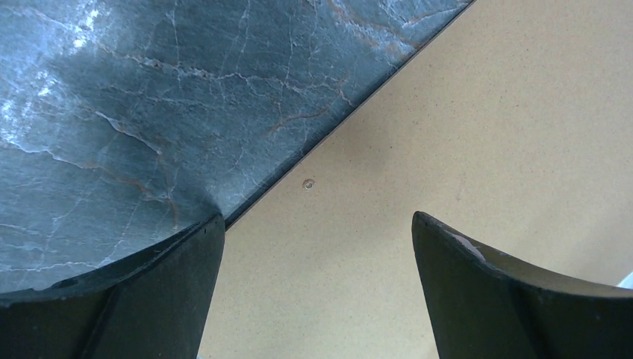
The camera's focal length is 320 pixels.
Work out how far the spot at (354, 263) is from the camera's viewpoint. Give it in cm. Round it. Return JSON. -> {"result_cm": 19}
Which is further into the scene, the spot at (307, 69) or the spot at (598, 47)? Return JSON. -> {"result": "spot at (598, 47)"}
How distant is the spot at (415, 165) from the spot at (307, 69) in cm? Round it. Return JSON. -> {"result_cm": 8}
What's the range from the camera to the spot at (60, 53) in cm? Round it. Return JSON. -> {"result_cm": 10}
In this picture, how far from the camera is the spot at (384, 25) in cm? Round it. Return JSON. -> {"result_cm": 14}
